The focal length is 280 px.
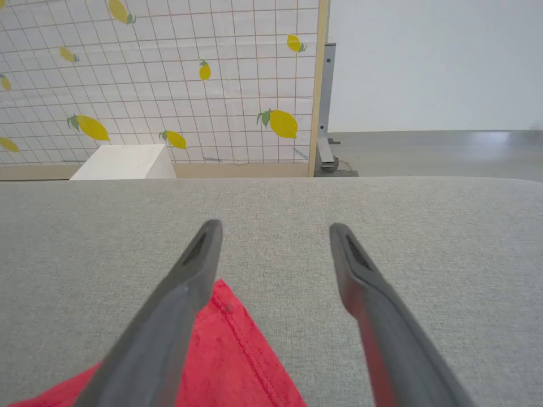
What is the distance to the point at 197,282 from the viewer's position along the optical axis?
80mm

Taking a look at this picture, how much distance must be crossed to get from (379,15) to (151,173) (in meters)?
0.783

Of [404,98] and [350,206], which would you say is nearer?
[350,206]

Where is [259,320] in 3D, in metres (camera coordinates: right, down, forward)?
(-0.009, 0.089, 0.213)

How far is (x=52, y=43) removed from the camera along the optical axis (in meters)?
0.677

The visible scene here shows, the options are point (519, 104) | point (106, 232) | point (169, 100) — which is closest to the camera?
point (106, 232)

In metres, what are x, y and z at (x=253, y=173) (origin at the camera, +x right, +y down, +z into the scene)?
(-0.060, -0.099, 0.935)

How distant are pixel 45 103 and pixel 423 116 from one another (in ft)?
3.985

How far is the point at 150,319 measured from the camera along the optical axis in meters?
0.065

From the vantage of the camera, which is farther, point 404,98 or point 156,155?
point 404,98

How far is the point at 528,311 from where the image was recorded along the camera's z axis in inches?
8.64

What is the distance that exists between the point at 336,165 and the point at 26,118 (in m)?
0.997

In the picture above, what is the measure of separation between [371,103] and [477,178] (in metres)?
0.665

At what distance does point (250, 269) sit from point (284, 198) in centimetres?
10.9

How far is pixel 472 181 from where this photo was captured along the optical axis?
14.03 inches

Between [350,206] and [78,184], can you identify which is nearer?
[350,206]

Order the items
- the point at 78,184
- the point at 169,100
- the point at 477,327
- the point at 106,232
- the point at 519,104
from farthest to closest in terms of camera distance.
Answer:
the point at 519,104 > the point at 169,100 > the point at 78,184 > the point at 106,232 > the point at 477,327

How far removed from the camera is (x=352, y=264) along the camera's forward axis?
0.086 meters

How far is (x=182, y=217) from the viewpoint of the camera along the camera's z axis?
1.000 feet

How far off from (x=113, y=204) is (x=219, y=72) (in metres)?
0.525

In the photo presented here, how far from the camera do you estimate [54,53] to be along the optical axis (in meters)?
0.693

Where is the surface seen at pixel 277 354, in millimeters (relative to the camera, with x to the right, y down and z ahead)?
(4, 106, 194)

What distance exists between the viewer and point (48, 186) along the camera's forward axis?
14.31 inches
